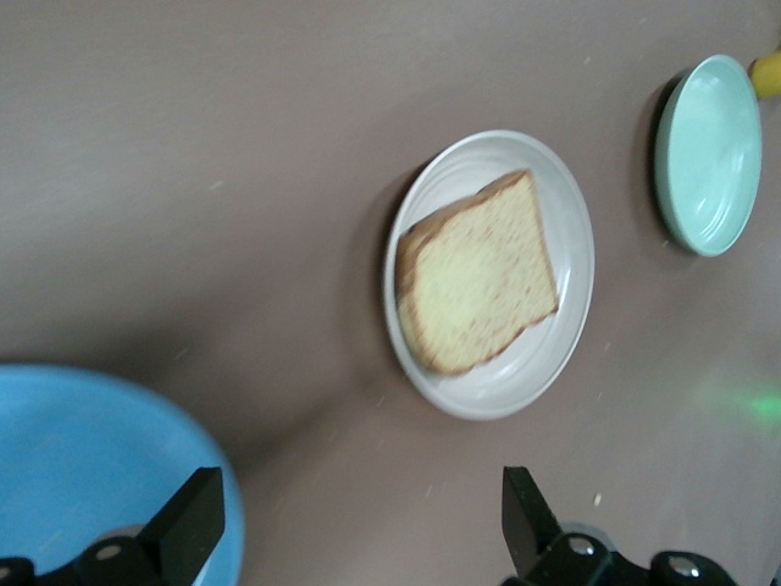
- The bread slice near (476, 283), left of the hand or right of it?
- Hmm, right.
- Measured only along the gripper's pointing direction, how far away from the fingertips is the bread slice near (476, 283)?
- About 16.4cm, forward only.
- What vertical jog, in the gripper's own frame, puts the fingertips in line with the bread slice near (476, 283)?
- You'd move 5.8cm up.
